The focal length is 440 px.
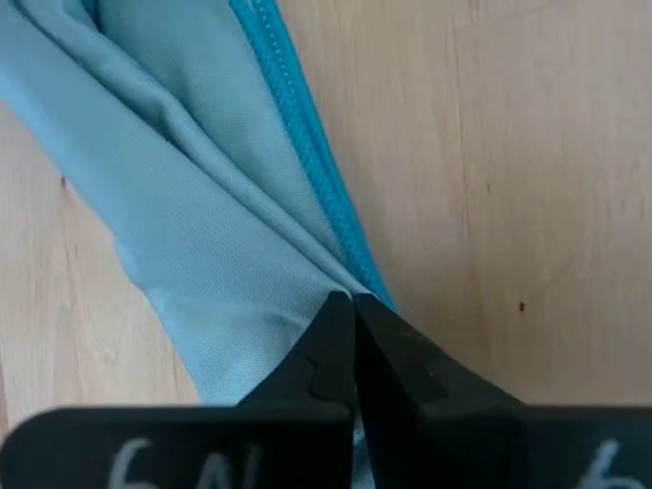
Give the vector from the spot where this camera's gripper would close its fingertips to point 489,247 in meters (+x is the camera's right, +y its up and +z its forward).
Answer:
(0.029, 0.018, -0.008)

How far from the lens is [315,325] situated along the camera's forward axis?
84 millimetres

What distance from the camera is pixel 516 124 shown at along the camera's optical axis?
0.320 feet

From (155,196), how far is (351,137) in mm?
58

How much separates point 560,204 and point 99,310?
14.8 cm

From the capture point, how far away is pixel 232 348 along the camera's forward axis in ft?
0.41

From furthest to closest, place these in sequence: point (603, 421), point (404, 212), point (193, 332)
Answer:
1. point (193, 332)
2. point (404, 212)
3. point (603, 421)

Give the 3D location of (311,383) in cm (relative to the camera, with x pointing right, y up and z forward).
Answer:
(-0.2, -2.0, 6.2)

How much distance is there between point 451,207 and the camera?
10.4 centimetres

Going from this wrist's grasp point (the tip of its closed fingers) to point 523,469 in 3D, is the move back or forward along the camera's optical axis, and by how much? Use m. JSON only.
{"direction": "back", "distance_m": 0.072}

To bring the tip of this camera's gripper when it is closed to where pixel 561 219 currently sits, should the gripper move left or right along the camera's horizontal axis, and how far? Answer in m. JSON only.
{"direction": "right", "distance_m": 0.042}

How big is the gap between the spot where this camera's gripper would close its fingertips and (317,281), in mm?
15

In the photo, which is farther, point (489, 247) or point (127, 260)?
point (127, 260)

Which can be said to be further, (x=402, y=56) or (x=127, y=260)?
(x=127, y=260)

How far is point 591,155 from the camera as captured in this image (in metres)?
0.09

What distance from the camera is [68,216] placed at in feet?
0.52

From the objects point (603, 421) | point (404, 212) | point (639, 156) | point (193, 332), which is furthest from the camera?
point (193, 332)

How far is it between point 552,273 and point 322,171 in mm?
59

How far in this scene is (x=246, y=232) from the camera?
119 millimetres

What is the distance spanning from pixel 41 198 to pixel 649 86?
0.618 ft

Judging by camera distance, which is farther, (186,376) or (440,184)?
(186,376)

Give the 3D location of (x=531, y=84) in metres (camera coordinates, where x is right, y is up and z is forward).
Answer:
(0.044, 0.035, 0.096)

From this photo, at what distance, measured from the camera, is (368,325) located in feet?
0.28

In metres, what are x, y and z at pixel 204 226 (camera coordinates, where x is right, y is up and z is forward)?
(-0.034, 0.005, 0.122)

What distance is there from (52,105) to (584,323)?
15.7cm

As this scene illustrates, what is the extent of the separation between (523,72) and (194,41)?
8.9cm

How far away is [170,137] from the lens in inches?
5.08
